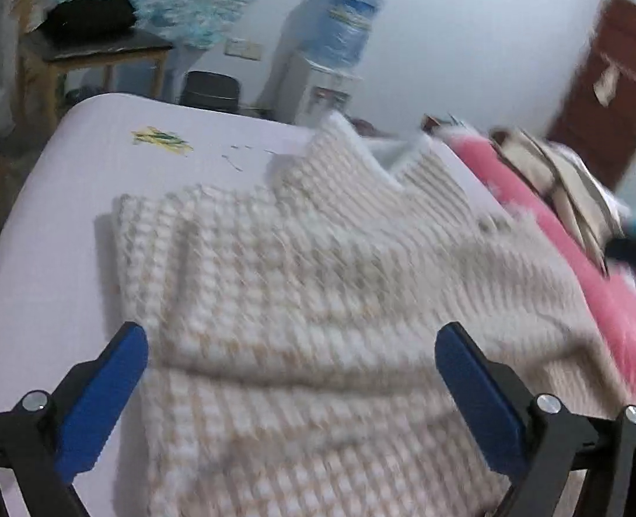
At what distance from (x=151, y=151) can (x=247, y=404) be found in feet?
0.86

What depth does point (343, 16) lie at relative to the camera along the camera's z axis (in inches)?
48.63

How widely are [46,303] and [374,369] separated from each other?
0.20 m

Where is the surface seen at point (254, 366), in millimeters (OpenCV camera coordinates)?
(-32, 56, 179)

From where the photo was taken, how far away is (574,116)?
211.6 centimetres

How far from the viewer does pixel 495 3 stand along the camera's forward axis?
147.0 centimetres

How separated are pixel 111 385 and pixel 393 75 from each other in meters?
1.91

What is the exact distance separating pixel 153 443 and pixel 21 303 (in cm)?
11.8

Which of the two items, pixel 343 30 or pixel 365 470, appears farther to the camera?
pixel 343 30

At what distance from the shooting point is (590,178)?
0.54 meters

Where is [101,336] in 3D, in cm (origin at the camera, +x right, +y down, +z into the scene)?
(-12.2, 4.7, 17.5)

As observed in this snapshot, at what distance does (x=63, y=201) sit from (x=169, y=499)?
229mm

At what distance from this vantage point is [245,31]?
133.2 centimetres

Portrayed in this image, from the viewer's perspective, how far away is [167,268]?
20.3 centimetres

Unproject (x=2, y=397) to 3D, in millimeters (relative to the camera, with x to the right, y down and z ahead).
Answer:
(-162, 79, 123)

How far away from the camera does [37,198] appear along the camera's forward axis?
0.728 feet

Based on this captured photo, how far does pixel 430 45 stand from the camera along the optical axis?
1.57 m

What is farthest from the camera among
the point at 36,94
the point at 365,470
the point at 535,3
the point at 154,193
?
the point at 535,3

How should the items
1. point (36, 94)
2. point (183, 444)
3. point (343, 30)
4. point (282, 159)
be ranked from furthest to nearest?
point (343, 30), point (36, 94), point (282, 159), point (183, 444)

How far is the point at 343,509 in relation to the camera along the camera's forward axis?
0.15 meters

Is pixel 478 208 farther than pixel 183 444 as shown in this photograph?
Yes

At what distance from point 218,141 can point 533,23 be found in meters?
2.35

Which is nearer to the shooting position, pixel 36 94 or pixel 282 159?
pixel 282 159
